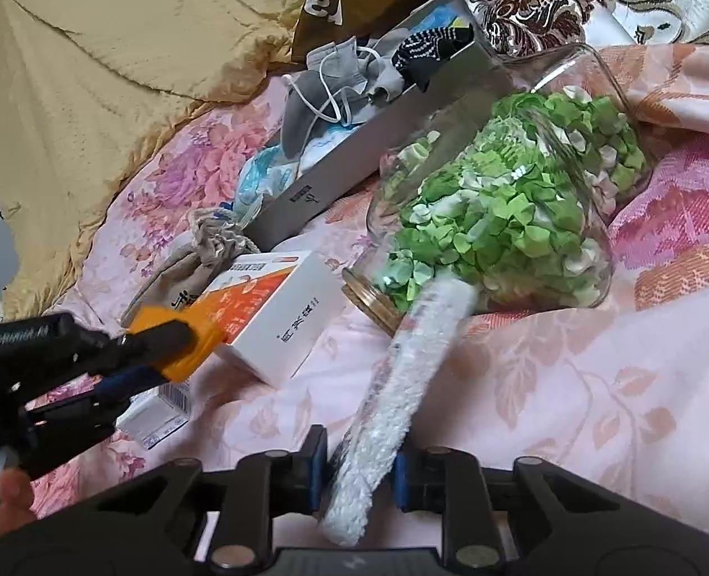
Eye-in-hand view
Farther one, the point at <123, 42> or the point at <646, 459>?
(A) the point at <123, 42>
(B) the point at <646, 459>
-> (A)
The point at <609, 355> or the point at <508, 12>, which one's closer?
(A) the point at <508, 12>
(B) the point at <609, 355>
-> (B)
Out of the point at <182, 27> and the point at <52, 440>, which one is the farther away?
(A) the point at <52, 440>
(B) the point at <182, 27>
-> (B)
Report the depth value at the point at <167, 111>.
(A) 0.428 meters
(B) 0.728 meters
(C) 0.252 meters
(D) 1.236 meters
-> (B)
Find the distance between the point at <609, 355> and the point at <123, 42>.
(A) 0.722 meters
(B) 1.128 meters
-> (B)
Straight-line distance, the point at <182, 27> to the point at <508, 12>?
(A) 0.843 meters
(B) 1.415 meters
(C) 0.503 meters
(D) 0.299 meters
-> (A)
